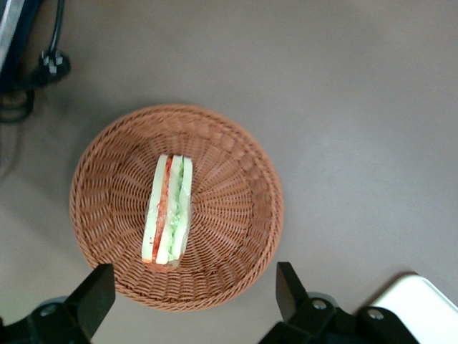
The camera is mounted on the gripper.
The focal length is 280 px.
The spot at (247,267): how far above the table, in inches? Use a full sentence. Measured up from the table, the spot at (247,267) is at 1.8 inches.
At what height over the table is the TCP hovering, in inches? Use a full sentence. To bring its tips level with the table, the hand must descend 10.5 inches.
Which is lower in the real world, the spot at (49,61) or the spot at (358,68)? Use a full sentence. Of the spot at (49,61) and the spot at (358,68), the spot at (358,68) is lower.
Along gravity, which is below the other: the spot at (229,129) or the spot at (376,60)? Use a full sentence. Of the spot at (229,129) and the spot at (376,60), the spot at (376,60) is lower.
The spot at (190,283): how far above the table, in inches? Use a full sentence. Measured up from the table, the spot at (190,283) is at 1.0 inches.
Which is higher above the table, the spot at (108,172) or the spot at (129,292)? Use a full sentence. The one that's higher is the spot at (129,292).
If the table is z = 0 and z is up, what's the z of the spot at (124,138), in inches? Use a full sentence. Relative to the table, the height of the spot at (124,138) is 1.5 inches.
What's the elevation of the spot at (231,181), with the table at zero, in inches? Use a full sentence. Relative to the table, the height of the spot at (231,181) is 0.6 inches.
